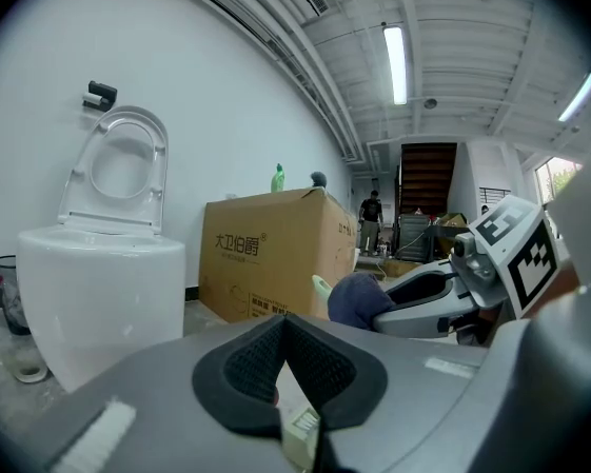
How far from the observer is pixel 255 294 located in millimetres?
622

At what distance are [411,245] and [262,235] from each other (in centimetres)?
289.8

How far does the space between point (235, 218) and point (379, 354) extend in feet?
2.510

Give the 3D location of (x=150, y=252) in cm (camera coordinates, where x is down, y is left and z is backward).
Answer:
(2.0, 18.0, -15.3)

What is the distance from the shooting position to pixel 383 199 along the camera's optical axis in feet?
13.811

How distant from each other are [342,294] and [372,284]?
0.109ft

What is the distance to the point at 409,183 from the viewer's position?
335.1 cm

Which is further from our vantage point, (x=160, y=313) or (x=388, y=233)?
(x=388, y=233)

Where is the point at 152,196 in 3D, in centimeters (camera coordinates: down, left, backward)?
(-15.3, 53.8, -45.9)

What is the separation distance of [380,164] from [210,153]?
4272mm

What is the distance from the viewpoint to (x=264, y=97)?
1290 millimetres

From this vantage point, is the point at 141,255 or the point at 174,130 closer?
the point at 141,255

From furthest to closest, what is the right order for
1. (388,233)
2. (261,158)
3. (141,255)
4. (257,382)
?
(388,233), (261,158), (141,255), (257,382)

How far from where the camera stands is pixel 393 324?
127 millimetres

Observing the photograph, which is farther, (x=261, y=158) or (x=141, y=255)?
(x=261, y=158)

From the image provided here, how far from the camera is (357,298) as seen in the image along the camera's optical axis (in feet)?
0.504

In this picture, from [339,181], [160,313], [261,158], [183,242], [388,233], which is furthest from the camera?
[388,233]

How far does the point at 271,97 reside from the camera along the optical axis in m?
1.363

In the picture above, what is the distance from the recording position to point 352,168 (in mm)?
4169

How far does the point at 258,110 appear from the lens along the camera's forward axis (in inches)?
48.96

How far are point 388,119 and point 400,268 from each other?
2.794m

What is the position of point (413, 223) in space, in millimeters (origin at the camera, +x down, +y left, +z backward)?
(-224, -2113, -2507)

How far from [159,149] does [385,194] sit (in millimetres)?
4944
